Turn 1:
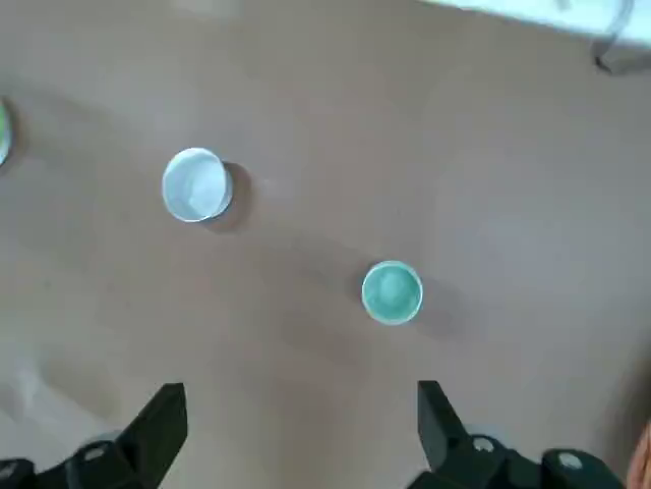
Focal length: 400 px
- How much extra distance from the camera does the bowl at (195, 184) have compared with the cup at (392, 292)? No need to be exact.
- roughly 111 mm
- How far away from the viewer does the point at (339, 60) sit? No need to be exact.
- roughly 616 mm
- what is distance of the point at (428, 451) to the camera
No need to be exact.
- roughly 122 mm
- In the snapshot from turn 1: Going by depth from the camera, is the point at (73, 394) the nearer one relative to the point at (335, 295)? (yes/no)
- no
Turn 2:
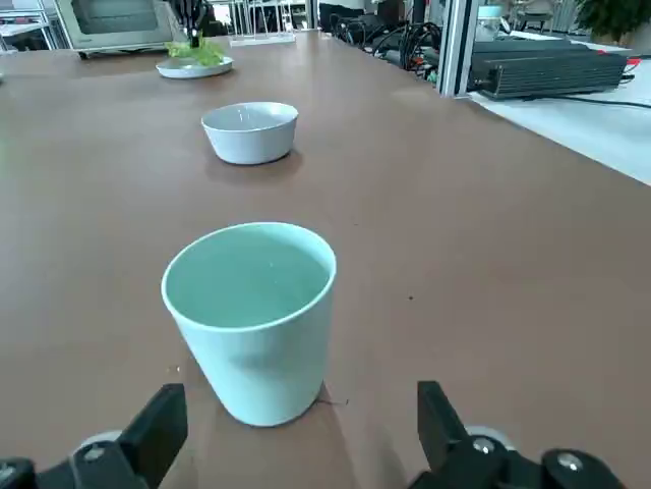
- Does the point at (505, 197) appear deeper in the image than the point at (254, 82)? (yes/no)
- no
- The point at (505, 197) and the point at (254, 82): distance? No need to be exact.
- roughly 651 mm
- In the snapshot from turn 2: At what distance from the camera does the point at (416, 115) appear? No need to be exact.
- roughly 619 mm
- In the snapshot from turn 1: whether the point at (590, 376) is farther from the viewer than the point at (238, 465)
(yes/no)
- no
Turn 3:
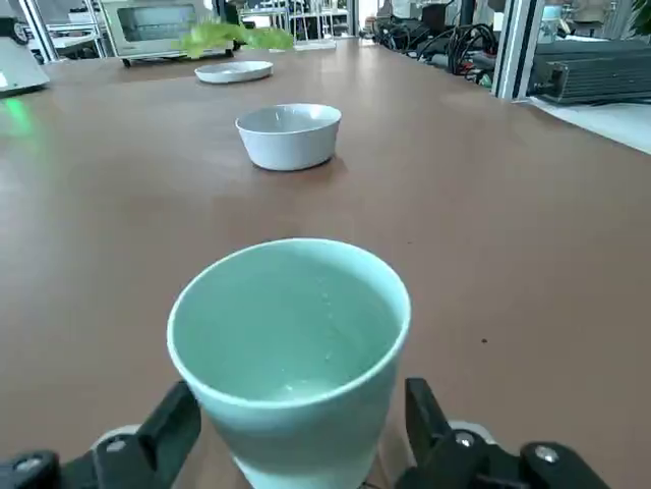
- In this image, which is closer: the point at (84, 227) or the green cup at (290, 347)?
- the green cup at (290, 347)
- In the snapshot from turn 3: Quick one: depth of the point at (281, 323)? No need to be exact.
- roughly 166 mm
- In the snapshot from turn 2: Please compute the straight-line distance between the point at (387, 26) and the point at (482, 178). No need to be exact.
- roughly 1066 mm
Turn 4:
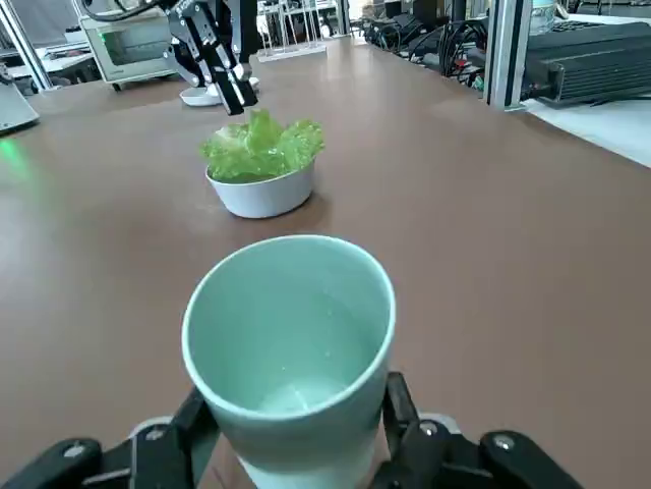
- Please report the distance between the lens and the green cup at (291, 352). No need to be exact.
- roughly 171 mm
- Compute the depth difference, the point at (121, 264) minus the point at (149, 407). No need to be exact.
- roughly 136 mm
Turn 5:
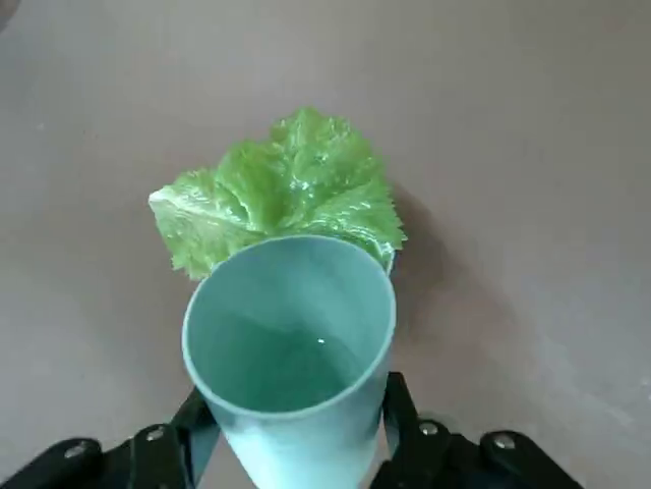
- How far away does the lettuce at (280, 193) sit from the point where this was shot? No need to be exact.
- roughly 241 mm
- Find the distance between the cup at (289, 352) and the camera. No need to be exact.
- roughly 178 mm
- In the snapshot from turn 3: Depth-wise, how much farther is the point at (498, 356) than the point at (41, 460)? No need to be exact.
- roughly 109 mm
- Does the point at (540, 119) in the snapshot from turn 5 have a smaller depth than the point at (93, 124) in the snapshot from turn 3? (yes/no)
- yes
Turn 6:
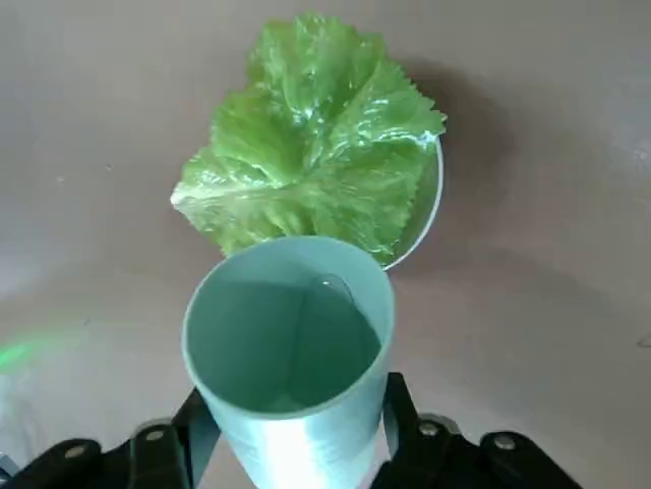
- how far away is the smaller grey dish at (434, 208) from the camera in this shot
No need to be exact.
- roughly 191 mm
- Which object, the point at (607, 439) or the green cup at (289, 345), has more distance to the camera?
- the point at (607, 439)
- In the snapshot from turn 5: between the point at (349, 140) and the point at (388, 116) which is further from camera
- the point at (388, 116)
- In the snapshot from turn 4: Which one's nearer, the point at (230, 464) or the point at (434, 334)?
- the point at (230, 464)
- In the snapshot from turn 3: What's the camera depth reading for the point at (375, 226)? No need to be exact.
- roughly 326 mm
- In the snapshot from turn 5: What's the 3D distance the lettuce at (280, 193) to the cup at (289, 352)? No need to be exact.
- roughly 102 mm
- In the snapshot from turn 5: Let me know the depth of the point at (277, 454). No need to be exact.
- roughly 119 mm
